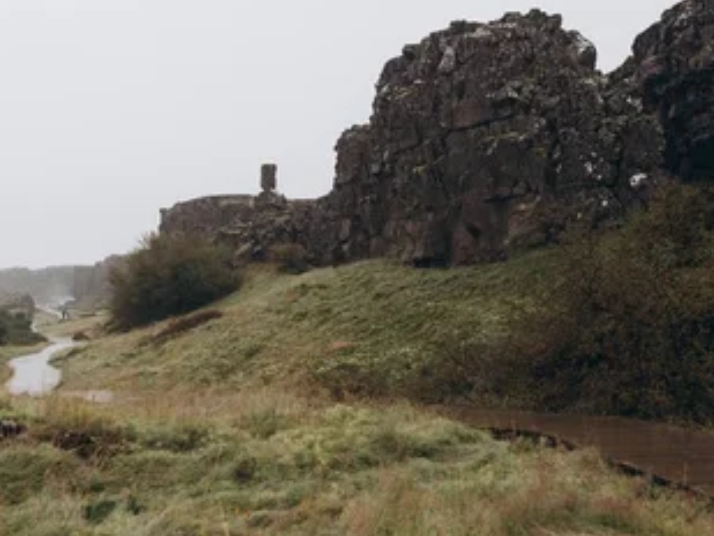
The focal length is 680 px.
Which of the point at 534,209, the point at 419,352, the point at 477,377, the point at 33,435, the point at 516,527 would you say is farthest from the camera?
the point at 534,209

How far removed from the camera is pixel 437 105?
30135 mm

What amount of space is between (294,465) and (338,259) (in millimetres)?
30120

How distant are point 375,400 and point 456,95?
16516mm

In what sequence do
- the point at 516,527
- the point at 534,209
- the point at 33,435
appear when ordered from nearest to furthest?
the point at 516,527
the point at 33,435
the point at 534,209

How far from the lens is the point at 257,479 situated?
346 inches

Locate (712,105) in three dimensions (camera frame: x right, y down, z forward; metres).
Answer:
(11.82, -5.42, 21.32)

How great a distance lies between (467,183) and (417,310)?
6.38 meters

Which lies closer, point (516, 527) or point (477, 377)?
point (516, 527)

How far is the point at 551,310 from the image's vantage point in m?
16.7

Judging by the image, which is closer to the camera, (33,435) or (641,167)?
(33,435)

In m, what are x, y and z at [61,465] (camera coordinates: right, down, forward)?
(-3.55, 2.41, 8.86)

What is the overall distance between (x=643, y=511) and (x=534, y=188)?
19.9 metres

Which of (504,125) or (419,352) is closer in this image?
(419,352)

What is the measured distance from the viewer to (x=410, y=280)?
1128 inches

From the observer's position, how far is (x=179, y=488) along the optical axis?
27.5ft

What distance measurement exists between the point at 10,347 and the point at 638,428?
162ft

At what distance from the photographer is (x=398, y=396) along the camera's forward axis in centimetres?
1802

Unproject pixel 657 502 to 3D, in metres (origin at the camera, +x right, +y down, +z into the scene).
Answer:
(3.53, 2.76, 7.63)

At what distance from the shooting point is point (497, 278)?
2467cm

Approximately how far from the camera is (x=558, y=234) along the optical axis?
2402 cm

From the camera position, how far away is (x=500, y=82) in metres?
27.6

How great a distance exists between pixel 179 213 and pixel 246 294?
89.3 feet
